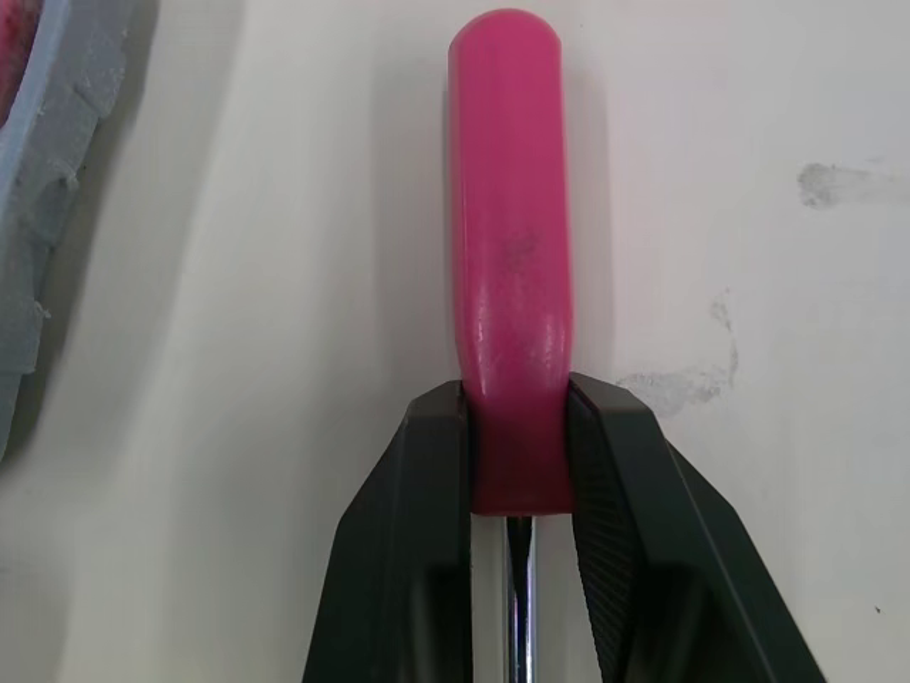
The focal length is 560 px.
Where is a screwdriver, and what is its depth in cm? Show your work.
Pixel: (512, 285)
Edge pixels: (458, 348), (571, 344)
Apparent size = sqrt((571 - 458)^2 + (348 - 344)^2) = 113 px
Physical size ≈ 1.8 cm
Distance from the camera = focal length * physical size / apparent size = 560 * 1.8 / 113 = 8.9 cm
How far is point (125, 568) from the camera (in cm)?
9.7
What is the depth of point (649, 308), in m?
0.11
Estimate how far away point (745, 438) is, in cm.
10.3
